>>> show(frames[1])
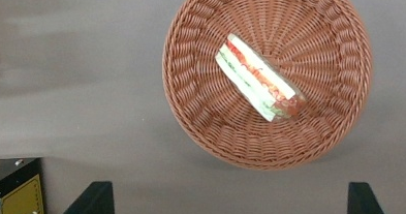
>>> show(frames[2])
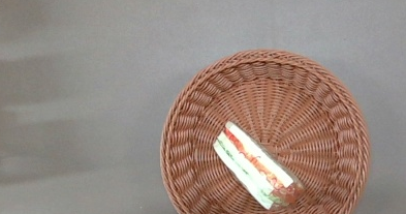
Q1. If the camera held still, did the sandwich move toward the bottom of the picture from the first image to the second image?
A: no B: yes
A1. B

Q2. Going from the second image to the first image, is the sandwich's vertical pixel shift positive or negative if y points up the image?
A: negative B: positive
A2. B

